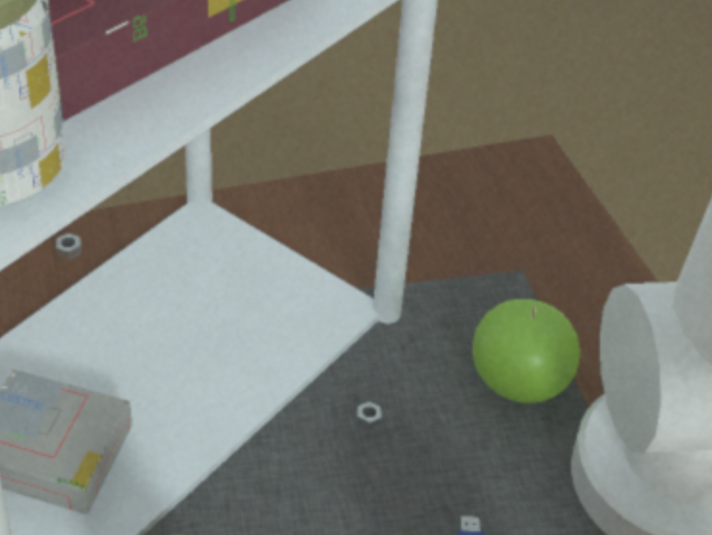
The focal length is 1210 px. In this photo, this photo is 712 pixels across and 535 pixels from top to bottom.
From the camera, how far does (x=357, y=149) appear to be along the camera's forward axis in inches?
92.29

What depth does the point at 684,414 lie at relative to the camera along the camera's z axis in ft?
2.399

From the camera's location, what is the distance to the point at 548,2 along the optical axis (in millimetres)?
2760

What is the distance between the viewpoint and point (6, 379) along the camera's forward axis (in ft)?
2.891

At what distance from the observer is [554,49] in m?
2.626

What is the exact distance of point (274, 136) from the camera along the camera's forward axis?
2.360 metres

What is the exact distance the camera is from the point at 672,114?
2478 millimetres

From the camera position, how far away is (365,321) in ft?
3.112
